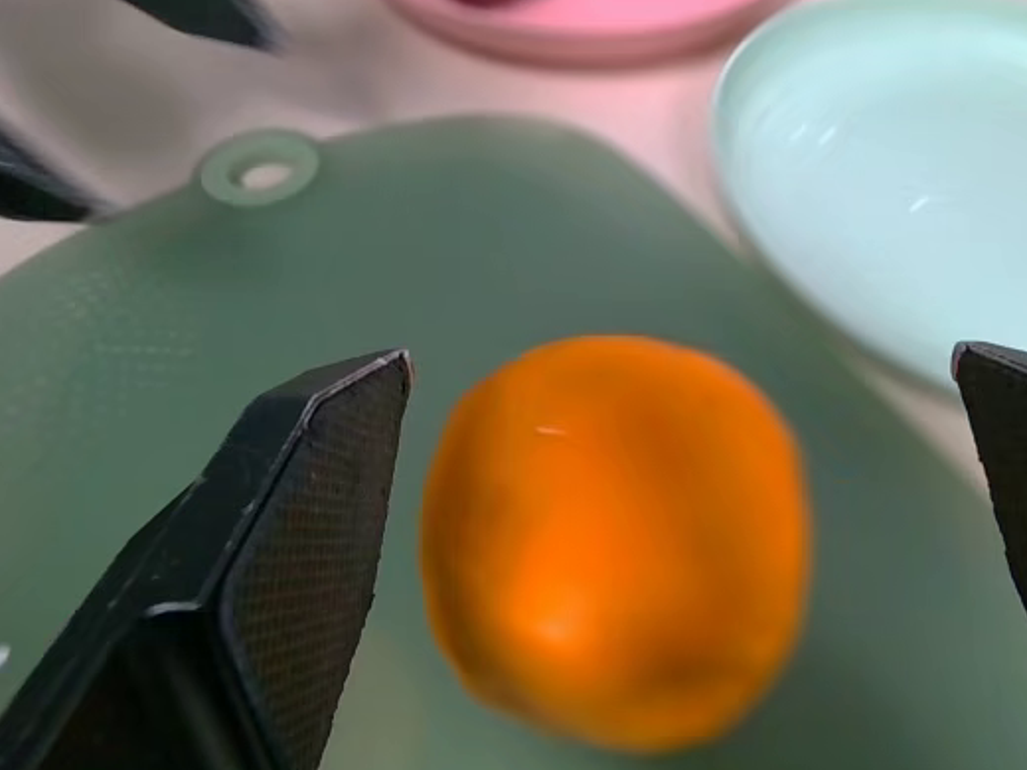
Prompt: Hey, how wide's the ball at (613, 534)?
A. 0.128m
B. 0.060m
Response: B. 0.060m

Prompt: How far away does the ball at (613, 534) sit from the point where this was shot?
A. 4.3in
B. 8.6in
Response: A. 4.3in

